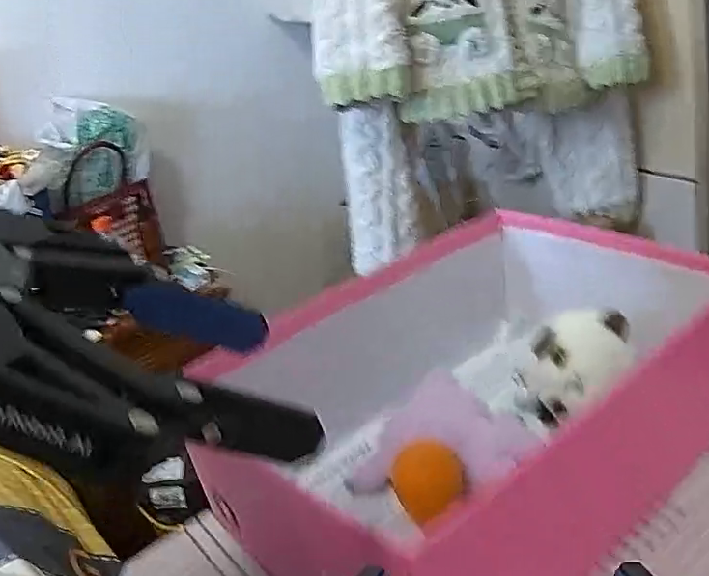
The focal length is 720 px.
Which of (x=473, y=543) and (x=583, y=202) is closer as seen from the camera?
(x=473, y=543)

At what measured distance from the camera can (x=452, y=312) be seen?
50.4cm

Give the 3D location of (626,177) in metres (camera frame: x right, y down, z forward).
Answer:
(0.495, -0.220, 1.272)

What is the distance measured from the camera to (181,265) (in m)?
1.287

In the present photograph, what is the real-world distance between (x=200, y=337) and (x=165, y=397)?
9.0cm

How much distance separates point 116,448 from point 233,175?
1.446m

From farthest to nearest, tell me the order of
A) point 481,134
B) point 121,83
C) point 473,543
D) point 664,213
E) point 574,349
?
point 481,134
point 121,83
point 664,213
point 574,349
point 473,543

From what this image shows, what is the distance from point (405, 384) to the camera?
1.598 feet

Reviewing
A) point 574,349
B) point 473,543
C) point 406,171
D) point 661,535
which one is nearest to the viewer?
point 473,543

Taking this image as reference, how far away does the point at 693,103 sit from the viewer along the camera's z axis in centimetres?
113.9

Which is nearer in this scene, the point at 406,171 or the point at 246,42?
the point at 406,171

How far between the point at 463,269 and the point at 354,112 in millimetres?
618

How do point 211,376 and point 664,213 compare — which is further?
point 664,213

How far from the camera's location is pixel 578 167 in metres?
1.278

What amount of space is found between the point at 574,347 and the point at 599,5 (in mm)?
881

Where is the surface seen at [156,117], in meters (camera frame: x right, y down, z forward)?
(-0.416, -0.361, 1.438)

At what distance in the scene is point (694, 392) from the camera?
34.9 centimetres

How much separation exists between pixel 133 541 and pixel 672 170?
1138 millimetres

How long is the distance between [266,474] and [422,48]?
2.739 feet

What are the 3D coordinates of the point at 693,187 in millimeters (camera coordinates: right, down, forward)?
(601, -202, 1204)

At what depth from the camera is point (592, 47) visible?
42.79 inches

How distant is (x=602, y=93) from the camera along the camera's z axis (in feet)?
3.908

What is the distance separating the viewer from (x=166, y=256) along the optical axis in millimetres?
1312
